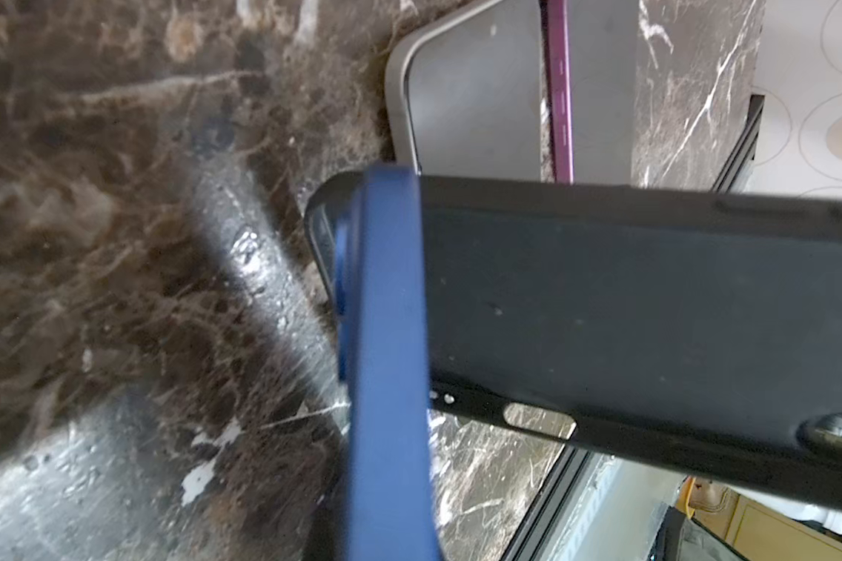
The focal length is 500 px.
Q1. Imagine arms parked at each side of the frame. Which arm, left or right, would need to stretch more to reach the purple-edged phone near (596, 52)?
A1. left

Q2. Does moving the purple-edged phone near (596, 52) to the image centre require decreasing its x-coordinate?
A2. yes

